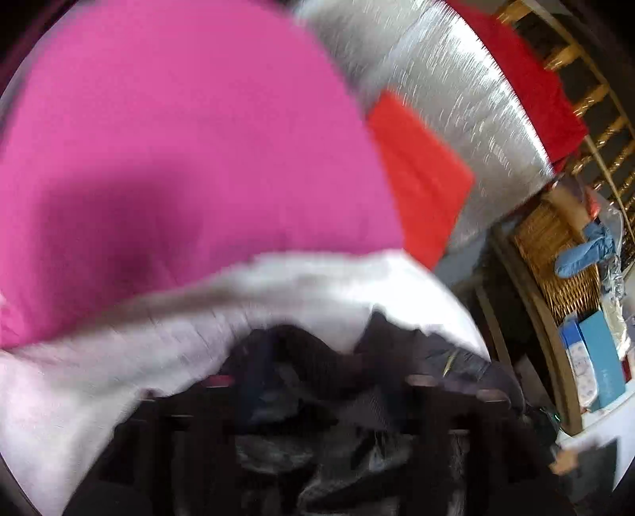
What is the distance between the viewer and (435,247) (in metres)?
0.613

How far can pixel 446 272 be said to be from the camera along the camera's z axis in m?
0.996

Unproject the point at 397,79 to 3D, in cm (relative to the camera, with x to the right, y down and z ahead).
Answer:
(21.9, -52.6, 48.0)

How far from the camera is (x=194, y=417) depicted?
0.191ft

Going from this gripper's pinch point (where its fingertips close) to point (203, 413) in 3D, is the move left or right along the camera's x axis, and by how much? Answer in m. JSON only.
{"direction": "left", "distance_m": 0.035}

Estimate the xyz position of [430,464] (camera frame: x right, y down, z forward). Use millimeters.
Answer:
(28, 46, 41)

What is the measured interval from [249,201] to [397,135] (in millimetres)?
555

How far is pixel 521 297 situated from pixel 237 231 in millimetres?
861

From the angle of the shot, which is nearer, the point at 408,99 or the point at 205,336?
the point at 205,336

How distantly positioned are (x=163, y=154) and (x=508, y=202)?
3.186ft

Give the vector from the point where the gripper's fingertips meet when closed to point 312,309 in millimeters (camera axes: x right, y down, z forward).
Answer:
(-5, 3, 122)

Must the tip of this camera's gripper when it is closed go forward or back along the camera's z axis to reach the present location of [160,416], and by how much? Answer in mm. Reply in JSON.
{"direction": "back", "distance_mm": 75}

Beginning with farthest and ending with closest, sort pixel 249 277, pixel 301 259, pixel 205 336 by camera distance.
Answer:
pixel 301 259 → pixel 249 277 → pixel 205 336

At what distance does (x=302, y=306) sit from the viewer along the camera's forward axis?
0.810 feet

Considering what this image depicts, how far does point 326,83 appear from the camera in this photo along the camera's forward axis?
0.621 feet

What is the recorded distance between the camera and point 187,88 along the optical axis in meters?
0.097

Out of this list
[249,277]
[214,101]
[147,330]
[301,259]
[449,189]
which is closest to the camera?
[214,101]

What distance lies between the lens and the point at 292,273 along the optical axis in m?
0.261

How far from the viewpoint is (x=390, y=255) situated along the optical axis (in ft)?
1.480

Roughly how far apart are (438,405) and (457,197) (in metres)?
0.722

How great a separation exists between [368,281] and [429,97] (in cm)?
58.3

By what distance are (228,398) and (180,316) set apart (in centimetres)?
12.0

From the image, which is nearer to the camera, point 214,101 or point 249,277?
point 214,101

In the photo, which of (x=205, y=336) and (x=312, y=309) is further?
(x=312, y=309)

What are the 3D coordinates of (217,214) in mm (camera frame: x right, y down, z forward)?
(-52, -31, 118)

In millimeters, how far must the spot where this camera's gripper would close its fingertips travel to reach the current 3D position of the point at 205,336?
94

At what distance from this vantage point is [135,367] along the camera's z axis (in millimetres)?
120
